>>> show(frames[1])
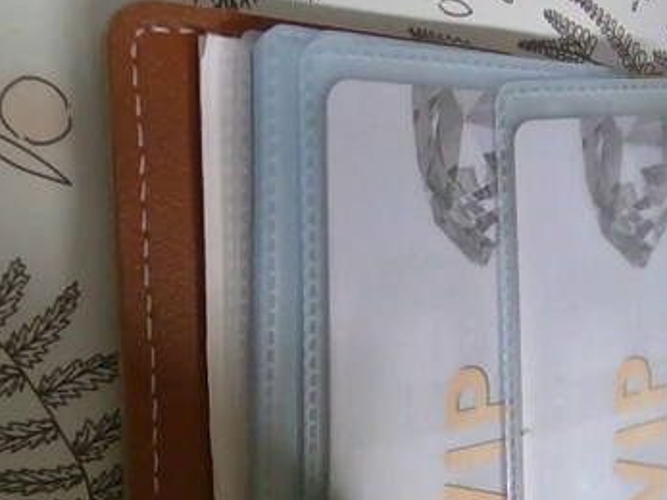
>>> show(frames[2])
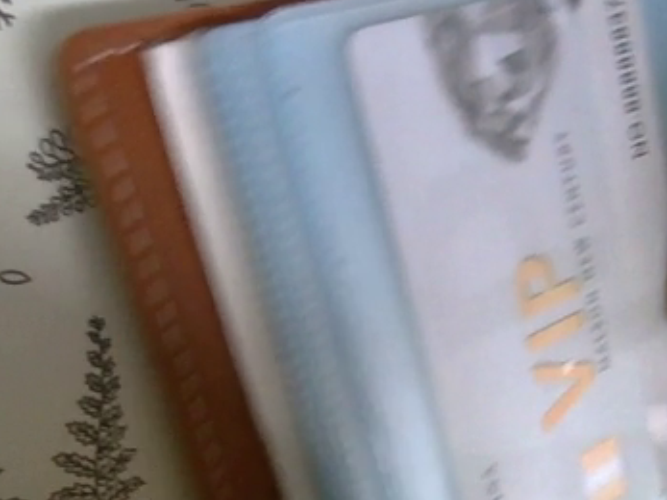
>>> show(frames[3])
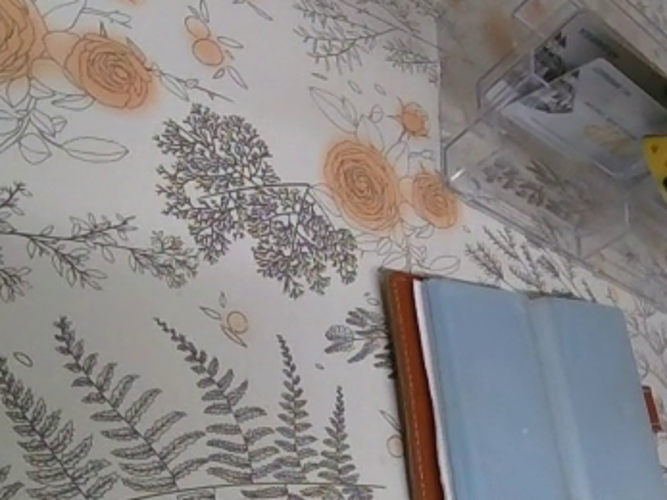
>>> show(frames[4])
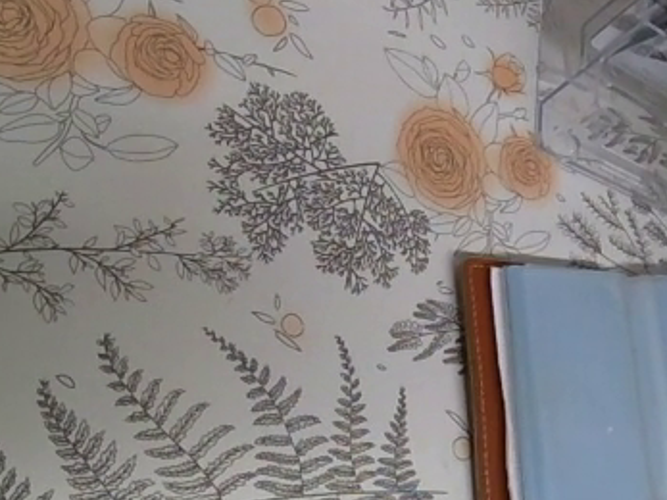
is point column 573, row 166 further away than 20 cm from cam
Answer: Yes.
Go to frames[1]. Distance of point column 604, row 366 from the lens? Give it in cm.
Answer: 11 cm or so.
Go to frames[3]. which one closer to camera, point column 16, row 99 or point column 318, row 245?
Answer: The nearer one is point column 16, row 99.
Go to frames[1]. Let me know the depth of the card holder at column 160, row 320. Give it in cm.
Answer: 8 cm from the camera.
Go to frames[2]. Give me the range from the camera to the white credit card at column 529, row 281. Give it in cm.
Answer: About 11 cm.
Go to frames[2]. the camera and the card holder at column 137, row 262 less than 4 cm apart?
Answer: No.
